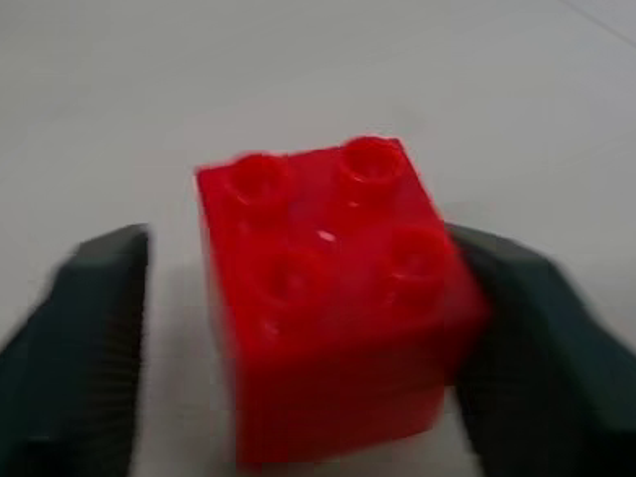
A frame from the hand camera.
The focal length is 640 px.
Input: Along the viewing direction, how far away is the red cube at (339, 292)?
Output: Somewhere near 78 millimeters.
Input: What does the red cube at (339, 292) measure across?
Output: 32 millimeters, roughly.
